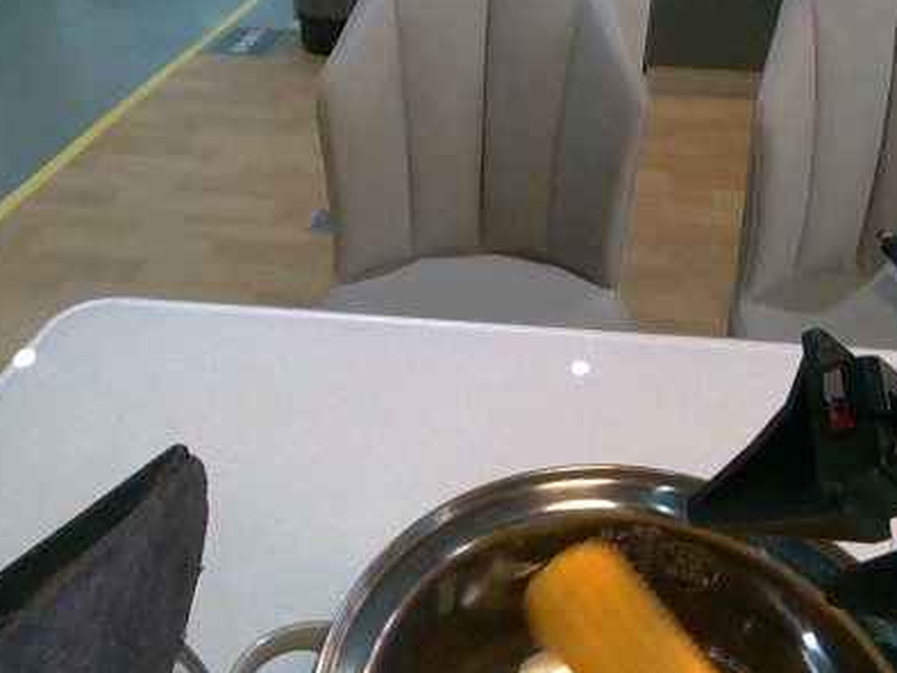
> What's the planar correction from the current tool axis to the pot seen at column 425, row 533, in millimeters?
left 36 millimetres and down 214 millimetres
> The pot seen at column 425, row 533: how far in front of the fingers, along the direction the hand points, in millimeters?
208 millimetres
